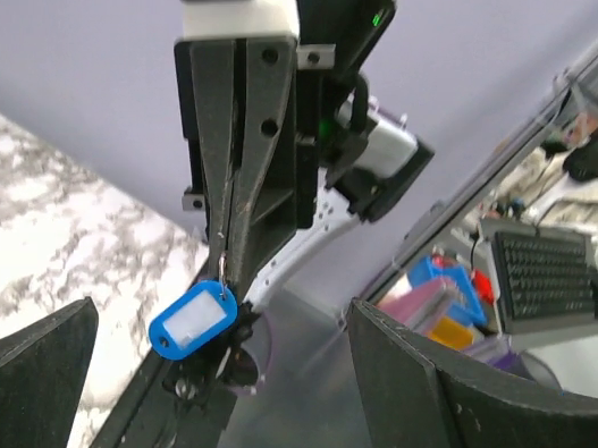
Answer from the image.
Question: What's the actual width across the blue tag? Tell me briefly.
Answer: I'd put it at 22 mm.

Question: Along the viewing direction, how far away is the blue tag? Tell me briefly.
Answer: Looks like 183 mm.

